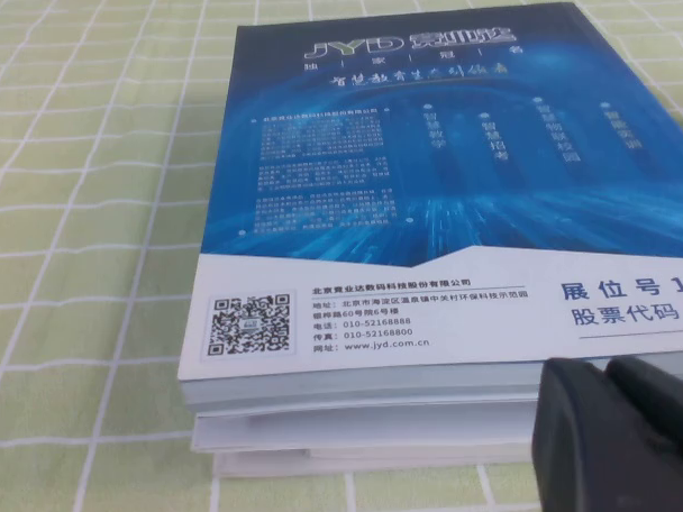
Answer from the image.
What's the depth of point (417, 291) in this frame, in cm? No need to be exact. From the viewpoint of this photo, point (417, 291) is 23 cm away.
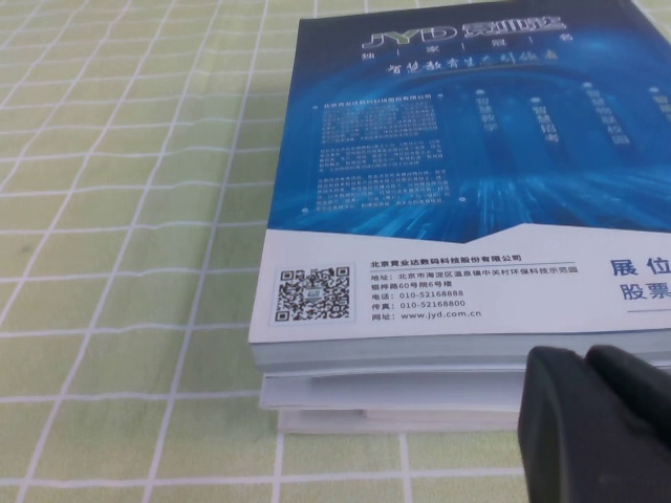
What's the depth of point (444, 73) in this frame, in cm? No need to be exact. From the viewpoint of this photo, point (444, 73) is 35 cm away.
